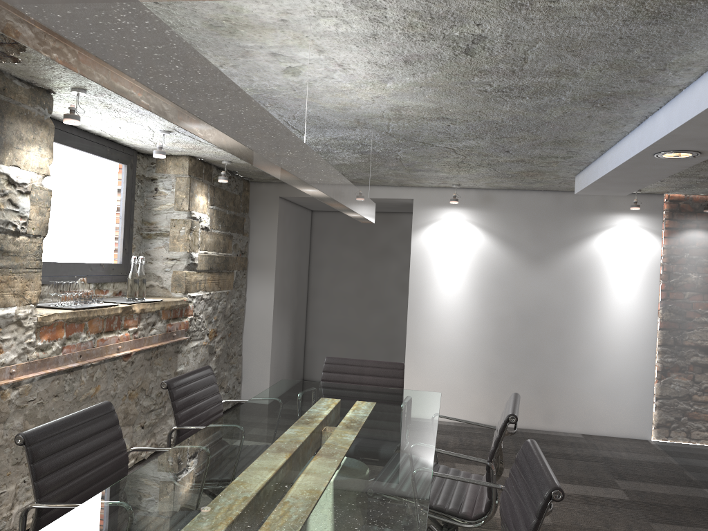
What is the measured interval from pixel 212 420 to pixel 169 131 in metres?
1.82

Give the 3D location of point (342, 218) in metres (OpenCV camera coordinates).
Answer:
(-0.13, -0.55, 7.20)

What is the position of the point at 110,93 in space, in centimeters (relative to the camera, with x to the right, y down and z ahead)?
(-117, -83, 296)

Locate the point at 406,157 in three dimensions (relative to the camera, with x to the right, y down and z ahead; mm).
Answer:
(363, -743, 4209)

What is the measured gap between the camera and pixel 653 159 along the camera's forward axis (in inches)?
125

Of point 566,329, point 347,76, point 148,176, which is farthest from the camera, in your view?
point 566,329

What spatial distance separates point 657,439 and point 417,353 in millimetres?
2139

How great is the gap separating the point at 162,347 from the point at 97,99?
72.2 inches

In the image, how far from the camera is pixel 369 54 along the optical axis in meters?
2.22

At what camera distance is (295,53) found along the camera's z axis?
7.40ft

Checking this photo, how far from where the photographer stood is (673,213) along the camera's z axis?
508cm

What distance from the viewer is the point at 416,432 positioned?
253 centimetres

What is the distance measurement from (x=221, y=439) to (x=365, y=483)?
25.8 inches

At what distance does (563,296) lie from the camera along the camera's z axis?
5.47 meters

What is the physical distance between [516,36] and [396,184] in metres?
3.66

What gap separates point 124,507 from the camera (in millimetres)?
1622

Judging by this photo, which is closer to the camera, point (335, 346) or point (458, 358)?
point (458, 358)

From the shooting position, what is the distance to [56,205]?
12.1 feet

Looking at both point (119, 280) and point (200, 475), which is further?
point (119, 280)

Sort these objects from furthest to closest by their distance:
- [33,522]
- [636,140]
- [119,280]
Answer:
[119,280]
[636,140]
[33,522]

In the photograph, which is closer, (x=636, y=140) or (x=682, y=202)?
(x=636, y=140)

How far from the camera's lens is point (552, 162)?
4.13 metres

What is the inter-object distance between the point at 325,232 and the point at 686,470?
432cm
